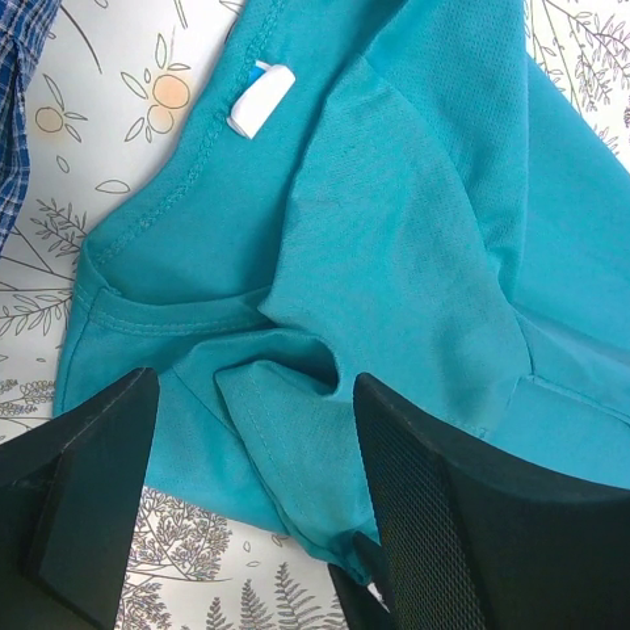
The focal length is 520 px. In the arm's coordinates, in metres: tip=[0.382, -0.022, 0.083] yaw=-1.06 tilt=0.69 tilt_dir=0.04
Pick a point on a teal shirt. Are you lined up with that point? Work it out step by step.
Teal shirt: pixel (425, 229)
Where the gripper would land, going straight down: (201, 329)
Offset right in the picture ≈ 0.096 m
Offset up in the picture ≈ 0.037 m
Picture right, in the arm's axes = (cos(yaw), sin(yaw)) = (cos(-1.06), sin(-1.06)) = (0.489, -0.872)
Picture up, in the arm's axes = (-sin(yaw), cos(yaw)) = (0.872, 0.489)
Move = offset right * picture right + offset up * picture up = 0.096 * (0.489, -0.872) + 0.037 * (0.872, 0.489) = (0.079, -0.066) m
Target = tip + move = (0.382, -0.022) + (0.079, -0.066) = (0.461, -0.088) m
Distance to move = sqrt(0.079^2 + (-0.066)^2) = 0.103 m
Lined up (within 0.02 m)? 0.103 >= 0.02, so no
